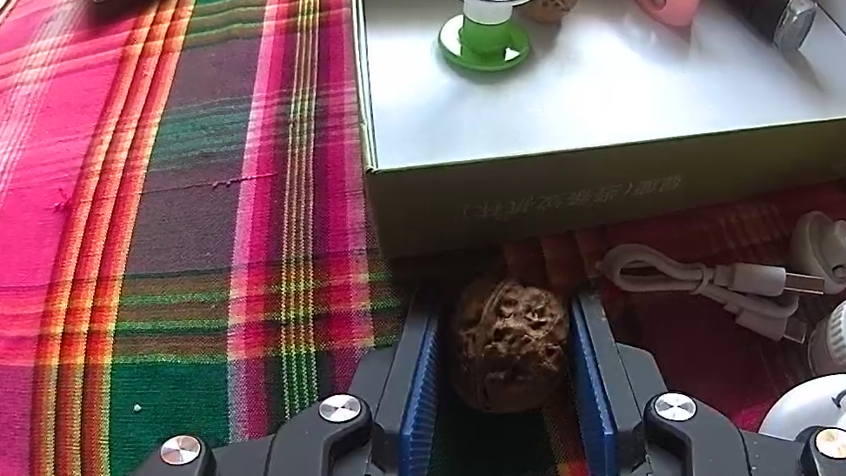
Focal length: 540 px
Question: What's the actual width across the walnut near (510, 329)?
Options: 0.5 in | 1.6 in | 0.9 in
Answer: 0.9 in

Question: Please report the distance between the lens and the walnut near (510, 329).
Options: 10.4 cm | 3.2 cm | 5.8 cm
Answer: 10.4 cm

